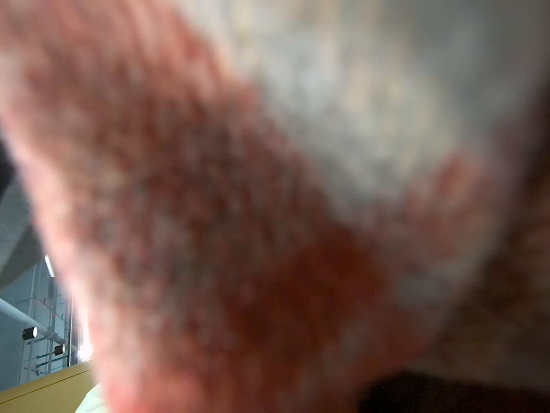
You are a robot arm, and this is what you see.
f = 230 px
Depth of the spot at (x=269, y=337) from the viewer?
5.8 cm
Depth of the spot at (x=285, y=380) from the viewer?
5.7 cm
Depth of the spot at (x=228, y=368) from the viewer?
5.6 cm
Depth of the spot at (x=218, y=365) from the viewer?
5.5 cm
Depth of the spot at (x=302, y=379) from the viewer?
5.8 cm
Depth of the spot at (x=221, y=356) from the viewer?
5.6 cm
